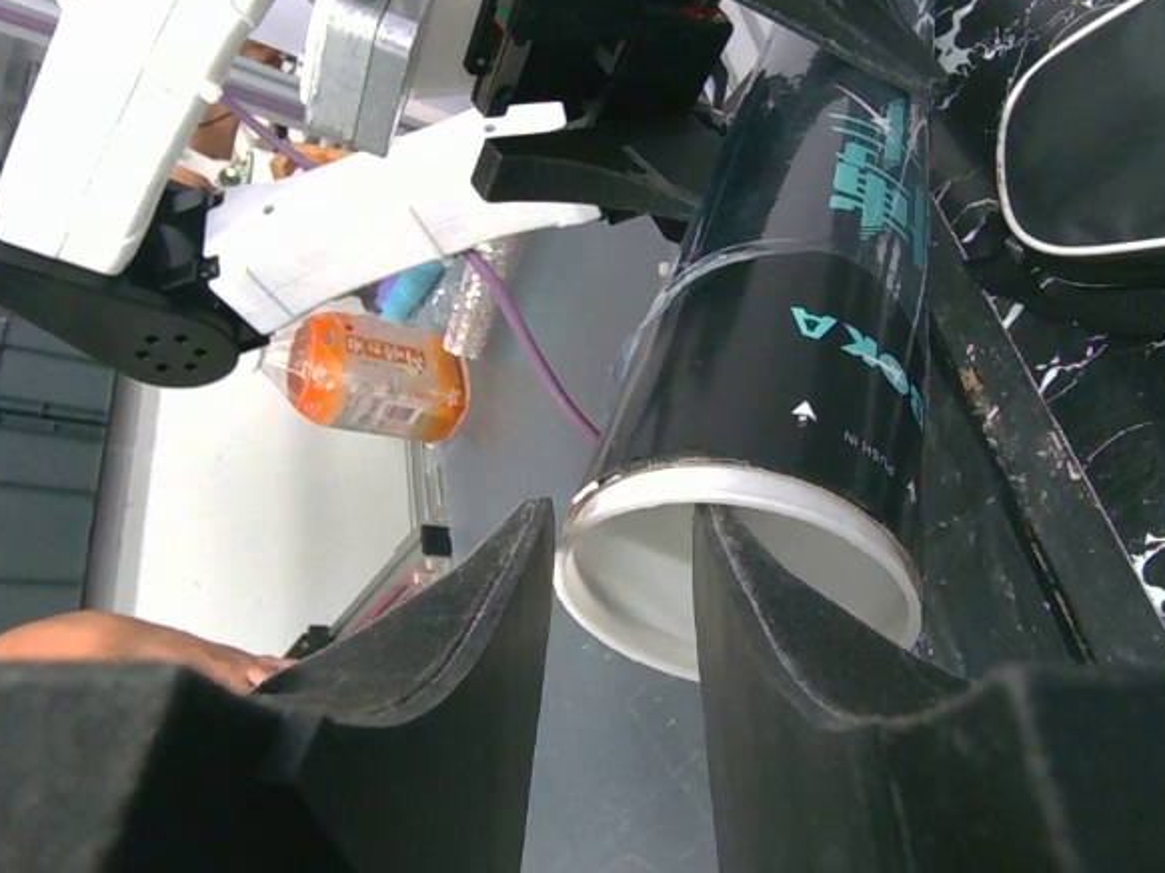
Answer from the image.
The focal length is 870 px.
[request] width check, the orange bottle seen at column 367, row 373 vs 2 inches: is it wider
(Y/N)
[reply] Y
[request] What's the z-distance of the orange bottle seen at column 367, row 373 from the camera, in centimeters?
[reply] 75.2
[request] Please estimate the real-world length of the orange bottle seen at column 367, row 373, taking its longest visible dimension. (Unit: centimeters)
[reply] 17.7
